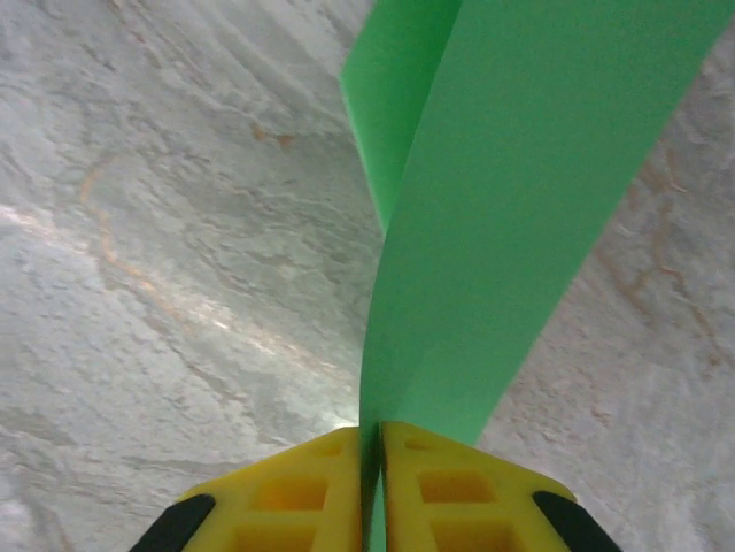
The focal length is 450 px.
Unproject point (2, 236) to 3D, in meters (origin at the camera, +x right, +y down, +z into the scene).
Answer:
(-0.102, -0.011, 0.124)

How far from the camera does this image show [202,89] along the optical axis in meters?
0.120

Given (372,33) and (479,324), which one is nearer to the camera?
(372,33)

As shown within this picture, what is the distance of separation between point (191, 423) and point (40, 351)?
0.050 meters

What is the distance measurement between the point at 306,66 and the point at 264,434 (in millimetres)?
117

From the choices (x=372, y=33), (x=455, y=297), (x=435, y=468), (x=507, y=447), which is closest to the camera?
(x=435, y=468)

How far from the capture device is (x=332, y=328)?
0.145 m

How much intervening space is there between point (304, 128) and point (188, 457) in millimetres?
115

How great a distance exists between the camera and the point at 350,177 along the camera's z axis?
5.20 inches

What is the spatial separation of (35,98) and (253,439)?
0.119 metres

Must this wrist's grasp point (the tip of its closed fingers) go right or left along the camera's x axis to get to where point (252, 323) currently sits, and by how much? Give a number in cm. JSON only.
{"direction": "left", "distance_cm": 3.8}

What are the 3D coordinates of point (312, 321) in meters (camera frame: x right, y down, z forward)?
(-0.018, 0.014, 0.144)

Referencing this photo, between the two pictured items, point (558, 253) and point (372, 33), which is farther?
point (558, 253)

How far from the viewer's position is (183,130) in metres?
0.122

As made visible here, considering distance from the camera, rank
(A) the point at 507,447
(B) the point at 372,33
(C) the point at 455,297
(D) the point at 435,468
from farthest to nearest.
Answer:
(A) the point at 507,447
(C) the point at 455,297
(B) the point at 372,33
(D) the point at 435,468

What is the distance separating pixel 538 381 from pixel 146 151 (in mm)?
148

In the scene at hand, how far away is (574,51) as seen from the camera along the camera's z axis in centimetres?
12.8

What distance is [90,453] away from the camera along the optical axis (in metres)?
0.147

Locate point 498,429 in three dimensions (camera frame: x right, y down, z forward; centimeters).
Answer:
(4.8, 5.7, 16.7)

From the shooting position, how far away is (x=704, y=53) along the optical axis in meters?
0.135

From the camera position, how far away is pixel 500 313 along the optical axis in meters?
0.149

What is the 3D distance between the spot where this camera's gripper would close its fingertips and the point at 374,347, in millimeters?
23

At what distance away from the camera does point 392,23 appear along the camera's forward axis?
11.9 cm

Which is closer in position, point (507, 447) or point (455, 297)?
point (455, 297)

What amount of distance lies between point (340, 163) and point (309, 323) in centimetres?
5.1

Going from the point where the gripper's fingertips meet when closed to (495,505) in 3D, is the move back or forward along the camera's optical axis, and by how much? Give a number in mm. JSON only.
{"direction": "back", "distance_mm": 33}

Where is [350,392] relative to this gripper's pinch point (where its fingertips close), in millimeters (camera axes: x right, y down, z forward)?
(-7, 4, 60)
